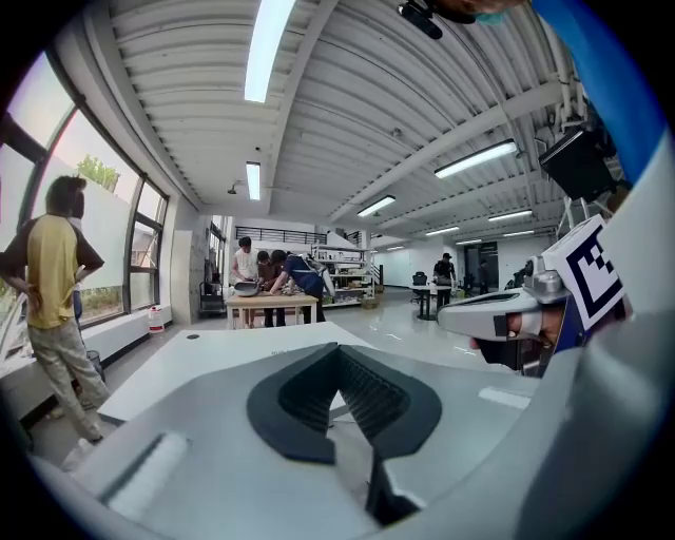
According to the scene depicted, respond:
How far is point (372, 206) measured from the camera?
3254 millimetres

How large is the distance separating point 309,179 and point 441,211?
12.279 ft

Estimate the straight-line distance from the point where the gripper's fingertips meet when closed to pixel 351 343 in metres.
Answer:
0.58

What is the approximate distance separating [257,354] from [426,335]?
9.560ft

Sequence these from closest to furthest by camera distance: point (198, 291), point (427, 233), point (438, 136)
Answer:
point (438, 136) → point (198, 291) → point (427, 233)

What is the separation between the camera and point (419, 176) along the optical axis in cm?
254.8

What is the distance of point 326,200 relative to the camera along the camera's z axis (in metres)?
3.81

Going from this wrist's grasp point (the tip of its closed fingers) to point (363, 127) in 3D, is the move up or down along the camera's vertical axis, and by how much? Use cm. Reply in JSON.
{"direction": "up", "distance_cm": 181.5}

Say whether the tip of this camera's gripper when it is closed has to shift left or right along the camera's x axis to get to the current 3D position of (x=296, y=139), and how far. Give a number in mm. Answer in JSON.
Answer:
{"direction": "left", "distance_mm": 544}

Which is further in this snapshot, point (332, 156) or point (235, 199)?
point (235, 199)

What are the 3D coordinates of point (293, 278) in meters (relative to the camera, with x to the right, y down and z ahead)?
(-0.585, 0.152, 2.153)

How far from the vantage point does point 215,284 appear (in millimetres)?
3800

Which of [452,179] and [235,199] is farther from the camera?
[235,199]

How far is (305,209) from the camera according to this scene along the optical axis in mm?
4366

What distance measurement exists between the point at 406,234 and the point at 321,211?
3.03 meters

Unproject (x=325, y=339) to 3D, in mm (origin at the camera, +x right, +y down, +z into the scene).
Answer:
(-47, 316, 669)

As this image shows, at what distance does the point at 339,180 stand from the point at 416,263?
4.03 metres

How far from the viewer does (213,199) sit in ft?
10.78

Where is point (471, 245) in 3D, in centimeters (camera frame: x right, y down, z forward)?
(535.1, -90.0, 511.1)

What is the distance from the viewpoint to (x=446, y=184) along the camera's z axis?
8.643 feet

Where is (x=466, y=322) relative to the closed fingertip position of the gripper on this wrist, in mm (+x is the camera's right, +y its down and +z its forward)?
(124, 1, 19)

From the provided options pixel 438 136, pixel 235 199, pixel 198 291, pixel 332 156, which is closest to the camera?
pixel 438 136

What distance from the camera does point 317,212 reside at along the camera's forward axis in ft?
15.05

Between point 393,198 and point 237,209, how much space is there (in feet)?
12.88

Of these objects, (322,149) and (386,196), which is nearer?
(322,149)

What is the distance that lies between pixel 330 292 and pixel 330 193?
2396 millimetres

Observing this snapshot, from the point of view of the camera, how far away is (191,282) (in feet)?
8.24
